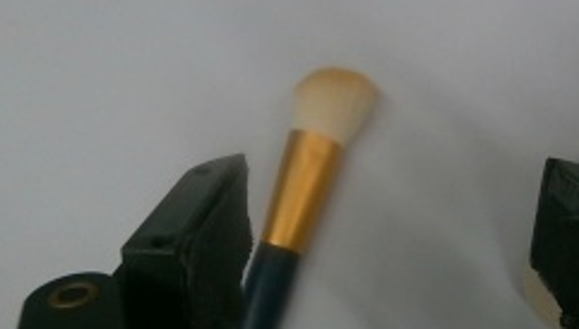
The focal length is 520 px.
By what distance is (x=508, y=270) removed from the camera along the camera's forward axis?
0.636 ft

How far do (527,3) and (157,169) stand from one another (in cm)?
18.1

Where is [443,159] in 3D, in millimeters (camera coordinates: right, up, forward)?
(64, 2, 212)

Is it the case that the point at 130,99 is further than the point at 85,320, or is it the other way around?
the point at 130,99

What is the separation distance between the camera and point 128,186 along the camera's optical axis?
222 mm

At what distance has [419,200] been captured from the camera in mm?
207

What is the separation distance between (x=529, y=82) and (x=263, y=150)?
12.0 centimetres

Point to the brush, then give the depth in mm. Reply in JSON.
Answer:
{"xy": [296, 231], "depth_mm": 193}

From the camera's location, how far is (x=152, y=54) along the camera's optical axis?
0.24 metres

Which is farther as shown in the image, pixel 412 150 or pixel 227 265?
pixel 412 150

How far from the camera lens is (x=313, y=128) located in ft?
0.66

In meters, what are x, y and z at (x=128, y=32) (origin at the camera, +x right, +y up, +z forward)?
(-0.072, 0.060, 0.245)

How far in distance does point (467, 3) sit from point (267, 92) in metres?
0.10

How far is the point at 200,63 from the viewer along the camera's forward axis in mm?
237

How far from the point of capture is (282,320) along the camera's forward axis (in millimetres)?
197

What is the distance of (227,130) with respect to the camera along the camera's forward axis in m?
0.23

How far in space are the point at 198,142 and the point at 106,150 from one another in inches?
1.52

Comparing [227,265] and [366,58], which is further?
[366,58]
